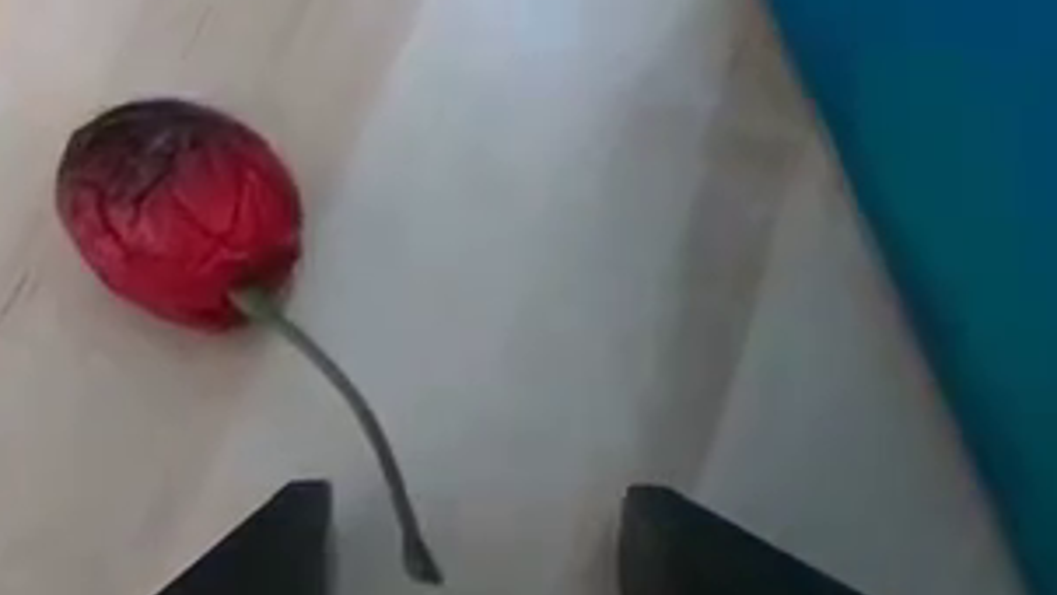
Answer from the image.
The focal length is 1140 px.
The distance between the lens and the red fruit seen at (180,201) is 10.4 cm.
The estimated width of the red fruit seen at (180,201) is 2.4 cm.
